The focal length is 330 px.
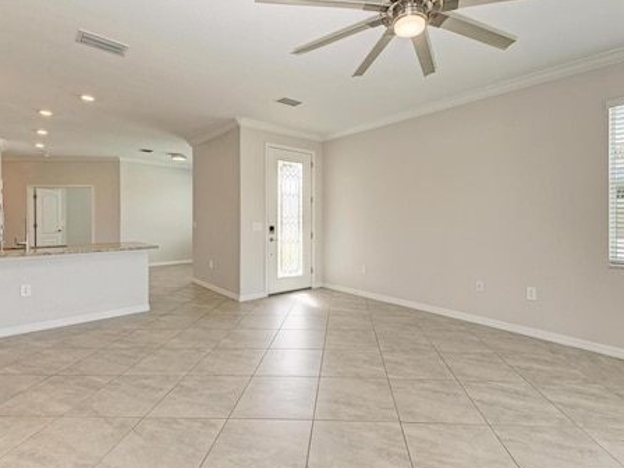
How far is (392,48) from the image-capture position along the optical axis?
107 inches

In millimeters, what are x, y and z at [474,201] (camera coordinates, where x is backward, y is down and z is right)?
(-3789, -395, 1917)

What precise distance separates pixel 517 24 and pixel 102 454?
12.5 feet

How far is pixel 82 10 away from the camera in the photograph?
231 centimetres

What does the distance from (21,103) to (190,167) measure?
15.2 feet

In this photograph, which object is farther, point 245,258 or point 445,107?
point 245,258

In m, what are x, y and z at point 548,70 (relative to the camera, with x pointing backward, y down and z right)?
(-3.04, -1.61, 2.31)

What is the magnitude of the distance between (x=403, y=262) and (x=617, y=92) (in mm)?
2875

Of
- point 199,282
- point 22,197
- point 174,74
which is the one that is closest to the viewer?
point 174,74

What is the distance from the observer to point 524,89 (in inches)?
130

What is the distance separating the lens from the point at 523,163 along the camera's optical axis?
3358 millimetres

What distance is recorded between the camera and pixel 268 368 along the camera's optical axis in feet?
9.28

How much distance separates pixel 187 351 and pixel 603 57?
4.59m

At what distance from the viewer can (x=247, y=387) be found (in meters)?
2.52

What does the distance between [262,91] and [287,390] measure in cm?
303

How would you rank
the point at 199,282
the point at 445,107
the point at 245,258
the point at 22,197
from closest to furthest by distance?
the point at 445,107, the point at 245,258, the point at 199,282, the point at 22,197

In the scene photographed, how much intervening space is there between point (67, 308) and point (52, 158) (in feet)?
18.7

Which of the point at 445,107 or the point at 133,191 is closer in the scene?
the point at 445,107

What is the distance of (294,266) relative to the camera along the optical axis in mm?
5594

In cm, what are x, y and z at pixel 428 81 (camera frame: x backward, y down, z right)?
(-338, -163, 124)

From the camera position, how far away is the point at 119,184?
8.03 m

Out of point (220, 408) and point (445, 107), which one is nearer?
point (220, 408)

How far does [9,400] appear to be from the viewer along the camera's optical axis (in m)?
2.44
